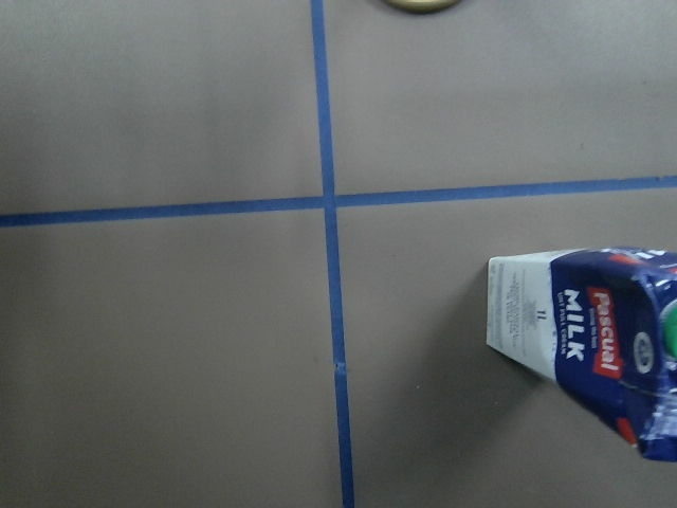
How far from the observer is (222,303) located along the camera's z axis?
15.54 inches

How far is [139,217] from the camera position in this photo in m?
0.392

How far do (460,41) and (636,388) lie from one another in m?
0.287

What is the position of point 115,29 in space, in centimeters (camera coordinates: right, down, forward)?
(-17.6, -18.0, 38.7)

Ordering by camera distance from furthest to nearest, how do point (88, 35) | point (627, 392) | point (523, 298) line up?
point (88, 35) → point (523, 298) → point (627, 392)

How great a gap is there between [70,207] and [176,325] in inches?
4.94

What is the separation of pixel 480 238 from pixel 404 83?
13.8 centimetres

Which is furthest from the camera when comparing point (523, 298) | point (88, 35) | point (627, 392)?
point (88, 35)

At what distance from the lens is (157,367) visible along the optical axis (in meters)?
0.396

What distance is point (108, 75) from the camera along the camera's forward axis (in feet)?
1.273

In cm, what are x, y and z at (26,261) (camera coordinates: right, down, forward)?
(-24.9, 0.4, 39.2)

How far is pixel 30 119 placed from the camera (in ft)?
1.275

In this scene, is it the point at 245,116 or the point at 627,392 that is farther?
the point at 245,116

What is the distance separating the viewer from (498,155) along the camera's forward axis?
392 millimetres

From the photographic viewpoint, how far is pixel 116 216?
0.392m

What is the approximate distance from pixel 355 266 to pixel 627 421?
0.711ft

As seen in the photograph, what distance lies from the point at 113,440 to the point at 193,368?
3.45 inches

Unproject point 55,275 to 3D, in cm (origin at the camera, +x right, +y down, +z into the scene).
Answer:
(-22.7, 1.5, 39.3)

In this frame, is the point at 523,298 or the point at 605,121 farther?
the point at 605,121

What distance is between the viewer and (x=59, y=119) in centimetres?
38.9

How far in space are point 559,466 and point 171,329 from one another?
0.333 m

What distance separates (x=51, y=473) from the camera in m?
0.398
